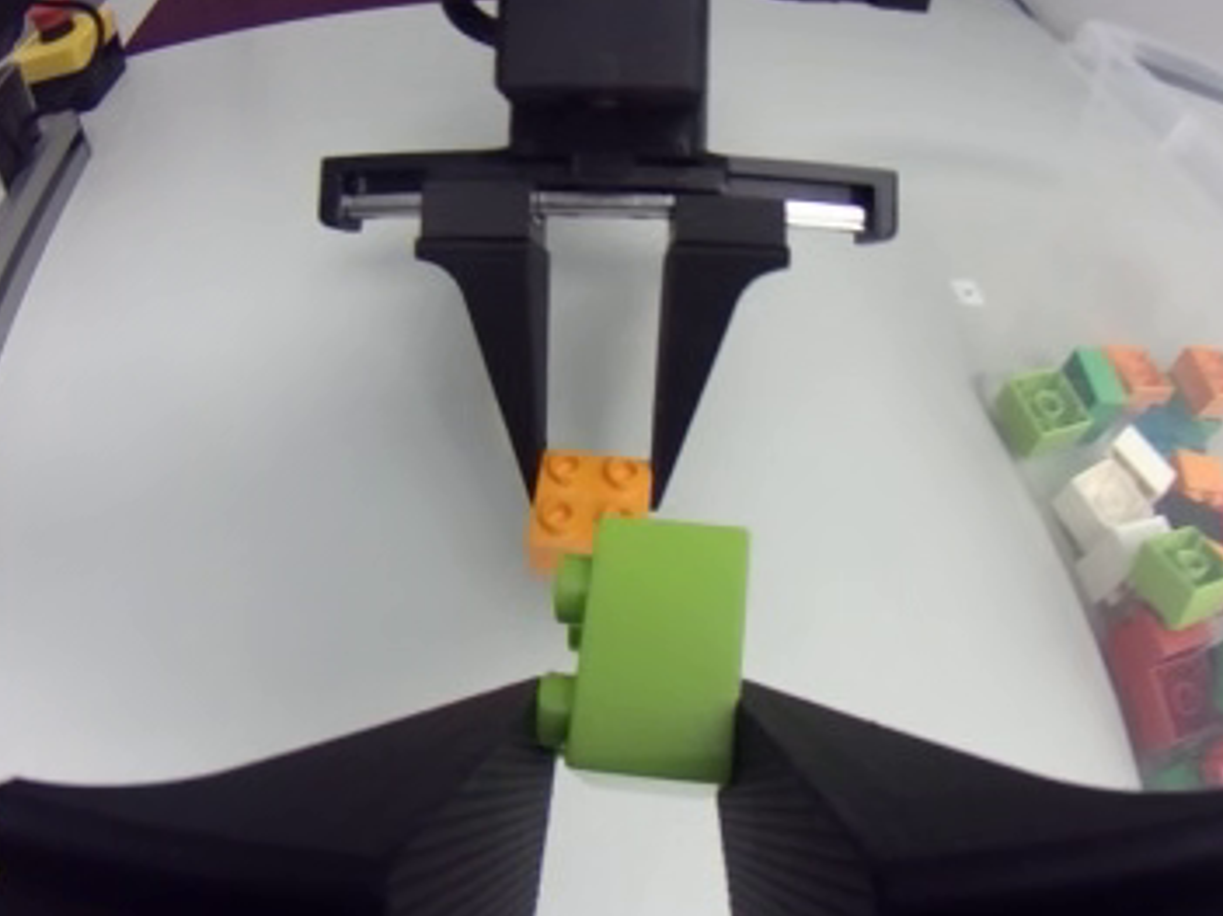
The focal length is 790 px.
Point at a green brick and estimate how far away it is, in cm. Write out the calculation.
Position in the image: (656, 653)
Edges: (629, 774), (657, 521)
Apparent size = sqrt((657 - 629)**2 + (774 - 521)**2) = 255 px
True size ~ 3.2 cm
Distance = focal length * true size / apparent size = 790 * 3.2 / 255 = 9.9 cm
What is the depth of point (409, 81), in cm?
44.9
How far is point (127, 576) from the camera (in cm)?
24.9
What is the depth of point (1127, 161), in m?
0.213
